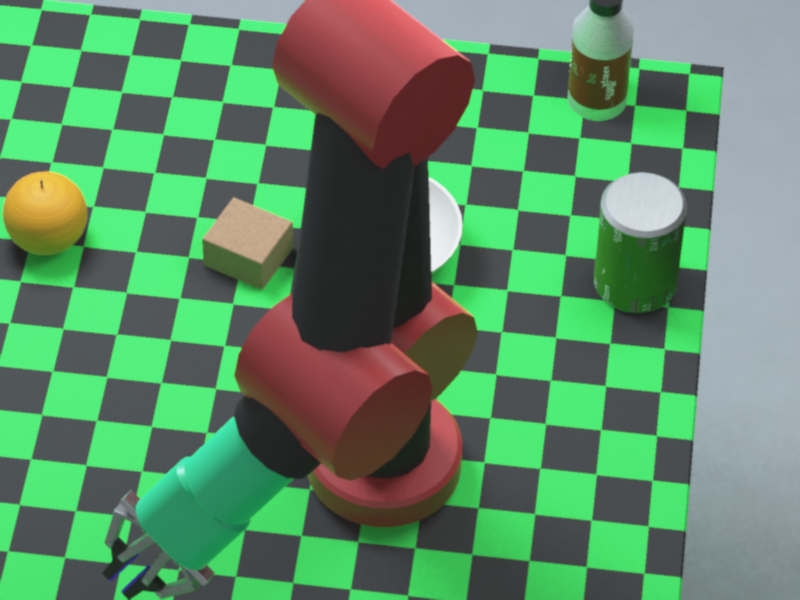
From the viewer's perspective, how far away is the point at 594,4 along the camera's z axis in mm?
2804

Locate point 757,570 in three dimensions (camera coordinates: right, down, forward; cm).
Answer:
(39.4, 29.8, 345.1)

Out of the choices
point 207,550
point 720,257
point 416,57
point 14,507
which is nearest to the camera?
point 416,57

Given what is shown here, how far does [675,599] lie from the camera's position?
100.86 inches

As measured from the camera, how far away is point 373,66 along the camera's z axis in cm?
220.0

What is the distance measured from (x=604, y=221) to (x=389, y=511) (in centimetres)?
32.2

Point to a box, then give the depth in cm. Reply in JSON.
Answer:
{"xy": [247, 243], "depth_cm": 274.9}

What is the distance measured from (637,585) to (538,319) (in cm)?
28.9

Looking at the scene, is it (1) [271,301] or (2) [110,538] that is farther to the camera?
(1) [271,301]

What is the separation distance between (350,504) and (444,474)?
3.24 inches

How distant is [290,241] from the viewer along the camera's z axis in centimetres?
278.1

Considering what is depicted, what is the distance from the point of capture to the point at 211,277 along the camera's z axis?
277.2cm

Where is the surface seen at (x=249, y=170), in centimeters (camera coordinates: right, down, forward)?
(-13.7, -11.8, 285.3)

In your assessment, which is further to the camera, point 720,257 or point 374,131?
point 720,257

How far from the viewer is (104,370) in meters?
2.71

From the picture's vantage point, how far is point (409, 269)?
94.00 inches

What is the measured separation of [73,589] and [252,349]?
1.234 feet

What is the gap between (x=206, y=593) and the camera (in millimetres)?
2560
